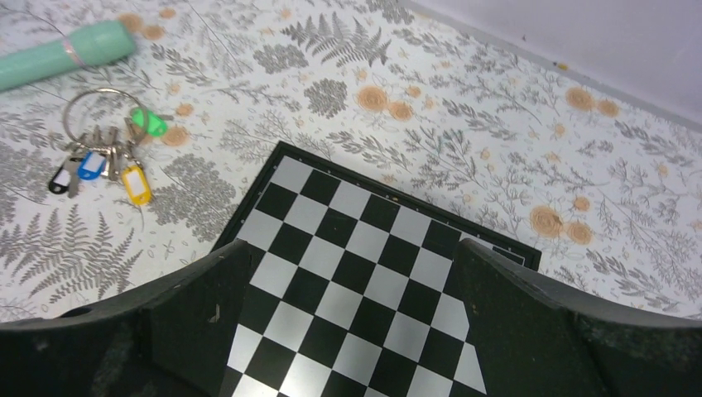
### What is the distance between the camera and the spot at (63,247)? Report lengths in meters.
0.37

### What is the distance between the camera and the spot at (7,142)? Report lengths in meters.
0.41

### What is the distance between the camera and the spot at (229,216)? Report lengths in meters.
0.40

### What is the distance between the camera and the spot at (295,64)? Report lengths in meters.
0.48

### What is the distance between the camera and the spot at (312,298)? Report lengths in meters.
0.35

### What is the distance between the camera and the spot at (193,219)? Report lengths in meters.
0.39

